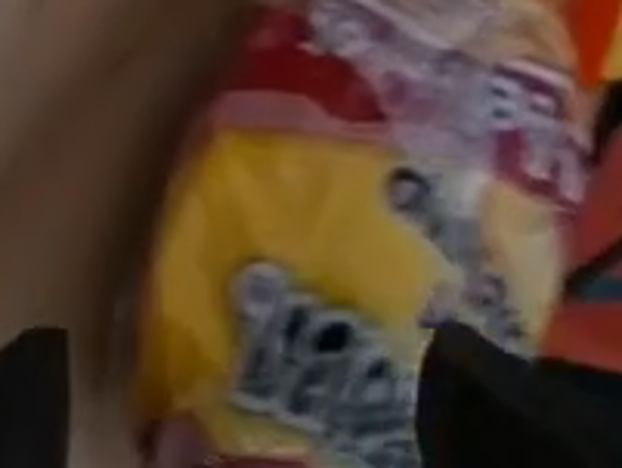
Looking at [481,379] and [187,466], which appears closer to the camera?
[481,379]

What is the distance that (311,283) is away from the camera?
0.380 ft

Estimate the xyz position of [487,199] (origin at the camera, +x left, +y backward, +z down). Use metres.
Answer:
(-0.020, -0.123, -0.004)

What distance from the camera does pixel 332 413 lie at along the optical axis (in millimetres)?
119

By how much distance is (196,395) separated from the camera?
11.6 cm

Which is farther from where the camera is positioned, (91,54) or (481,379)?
(91,54)

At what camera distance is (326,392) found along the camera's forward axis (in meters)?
0.118

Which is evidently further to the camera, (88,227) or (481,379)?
(88,227)

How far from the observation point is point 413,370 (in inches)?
4.75

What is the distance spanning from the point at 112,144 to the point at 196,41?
2.2 centimetres

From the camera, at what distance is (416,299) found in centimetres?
11.9

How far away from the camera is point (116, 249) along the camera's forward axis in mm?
140

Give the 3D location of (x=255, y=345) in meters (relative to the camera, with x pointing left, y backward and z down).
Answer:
(0.007, -0.116, 0.013)

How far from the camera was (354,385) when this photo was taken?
119 millimetres

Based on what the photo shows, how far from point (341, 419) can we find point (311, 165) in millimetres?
30

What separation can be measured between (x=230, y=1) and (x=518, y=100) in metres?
0.047

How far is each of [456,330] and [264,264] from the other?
0.075ft

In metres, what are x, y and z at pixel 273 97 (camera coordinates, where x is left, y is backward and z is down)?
(0.005, -0.115, -0.016)

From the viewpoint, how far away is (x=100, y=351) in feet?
0.472
